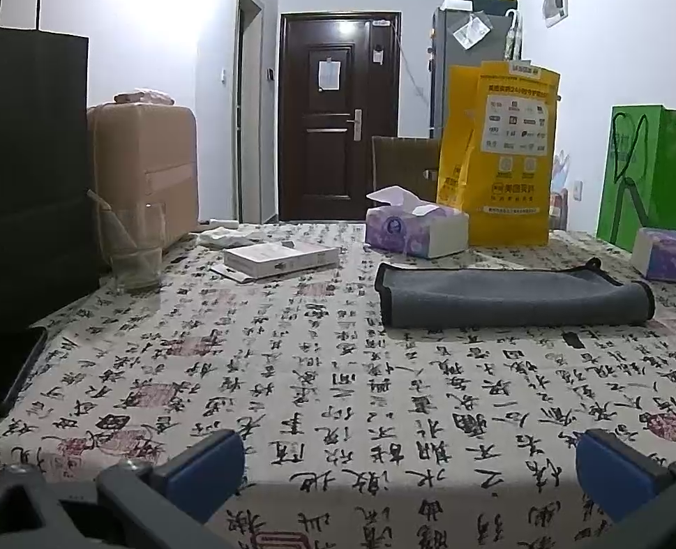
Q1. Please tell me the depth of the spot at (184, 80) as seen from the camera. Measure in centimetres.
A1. Around 292.7 cm

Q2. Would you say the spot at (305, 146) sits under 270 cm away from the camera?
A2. No

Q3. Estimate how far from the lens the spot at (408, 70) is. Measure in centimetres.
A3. Around 477.9 cm

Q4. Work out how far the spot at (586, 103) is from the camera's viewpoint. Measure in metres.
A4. Around 2.026 m

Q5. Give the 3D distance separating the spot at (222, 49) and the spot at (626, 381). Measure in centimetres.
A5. Around 357.2 cm

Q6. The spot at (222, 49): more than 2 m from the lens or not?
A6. Yes

